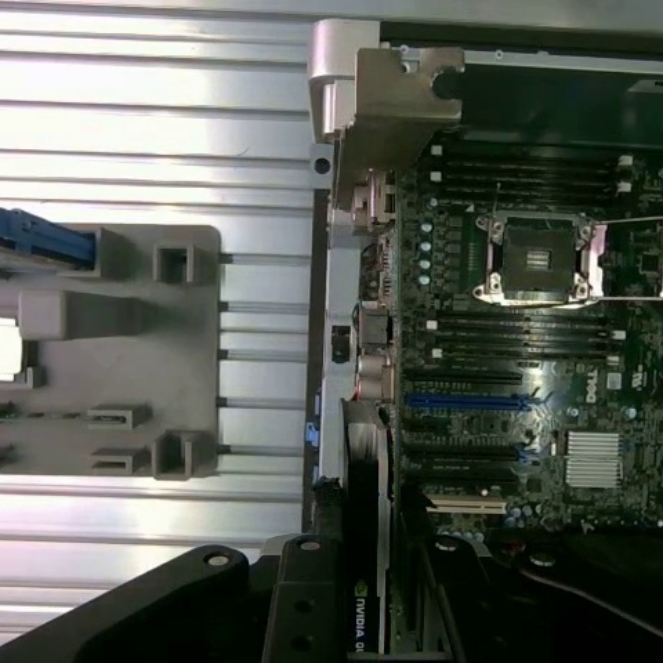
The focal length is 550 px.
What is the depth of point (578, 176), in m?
0.427
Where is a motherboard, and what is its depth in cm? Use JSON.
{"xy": [546, 276], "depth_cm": 42.9}
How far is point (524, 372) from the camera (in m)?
0.433
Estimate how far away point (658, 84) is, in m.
0.312
